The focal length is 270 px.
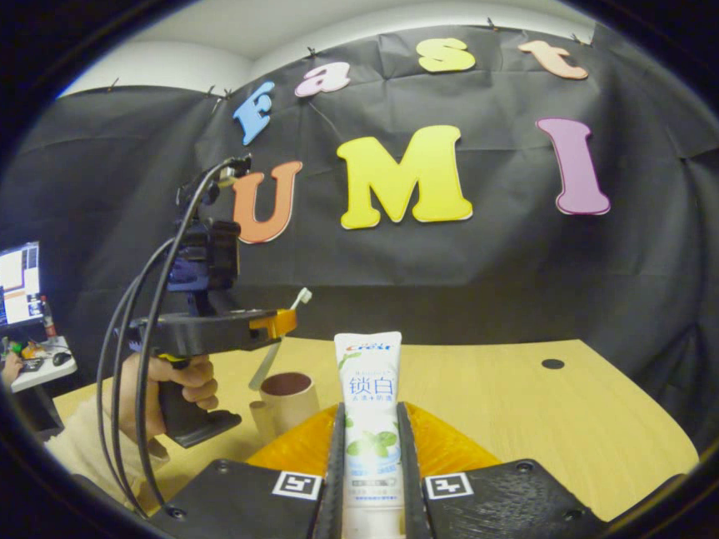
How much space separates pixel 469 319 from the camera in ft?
2.00

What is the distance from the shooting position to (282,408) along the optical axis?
27.5 cm

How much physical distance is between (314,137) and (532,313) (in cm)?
89.1

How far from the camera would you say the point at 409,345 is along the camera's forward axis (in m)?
0.66

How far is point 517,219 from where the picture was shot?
1.743 ft

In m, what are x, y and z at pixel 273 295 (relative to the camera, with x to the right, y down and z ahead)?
(-0.273, 0.089, 0.815)

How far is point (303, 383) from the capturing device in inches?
12.99

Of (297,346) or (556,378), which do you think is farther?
(297,346)

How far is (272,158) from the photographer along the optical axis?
87.4 centimetres

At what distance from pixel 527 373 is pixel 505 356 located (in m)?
0.10

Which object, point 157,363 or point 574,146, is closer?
point 157,363

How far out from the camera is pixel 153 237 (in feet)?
2.82

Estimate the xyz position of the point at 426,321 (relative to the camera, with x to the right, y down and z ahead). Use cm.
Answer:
(16.9, 15.0, 65.1)

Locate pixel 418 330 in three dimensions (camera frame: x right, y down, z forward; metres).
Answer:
(0.152, 0.177, 0.660)

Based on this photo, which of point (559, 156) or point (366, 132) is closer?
point (559, 156)

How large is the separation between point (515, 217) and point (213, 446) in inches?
30.42

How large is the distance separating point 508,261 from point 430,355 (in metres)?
0.32

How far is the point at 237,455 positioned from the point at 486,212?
72.5 centimetres

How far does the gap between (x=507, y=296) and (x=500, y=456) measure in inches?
17.25

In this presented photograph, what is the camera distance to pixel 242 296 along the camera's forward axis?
0.87 m

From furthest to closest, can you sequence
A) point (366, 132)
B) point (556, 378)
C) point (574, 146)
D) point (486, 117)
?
1. point (366, 132)
2. point (486, 117)
3. point (574, 146)
4. point (556, 378)

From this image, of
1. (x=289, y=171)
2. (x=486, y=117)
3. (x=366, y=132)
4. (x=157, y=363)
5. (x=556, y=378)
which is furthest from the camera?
(x=289, y=171)

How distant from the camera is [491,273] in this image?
0.57m
